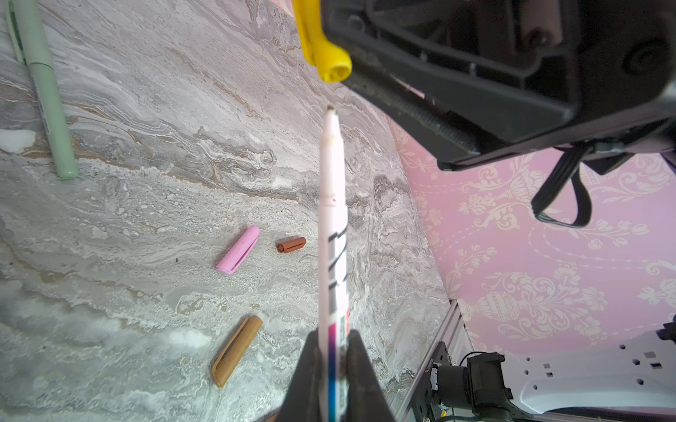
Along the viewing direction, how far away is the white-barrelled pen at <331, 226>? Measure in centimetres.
8 cm.
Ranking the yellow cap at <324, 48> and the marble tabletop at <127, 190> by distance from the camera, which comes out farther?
The marble tabletop.
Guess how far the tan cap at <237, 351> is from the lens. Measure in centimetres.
22 cm.
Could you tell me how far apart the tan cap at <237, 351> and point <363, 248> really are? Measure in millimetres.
269 mm.
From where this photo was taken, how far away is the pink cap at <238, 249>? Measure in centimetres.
24 cm.
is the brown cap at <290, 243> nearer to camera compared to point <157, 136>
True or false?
False.
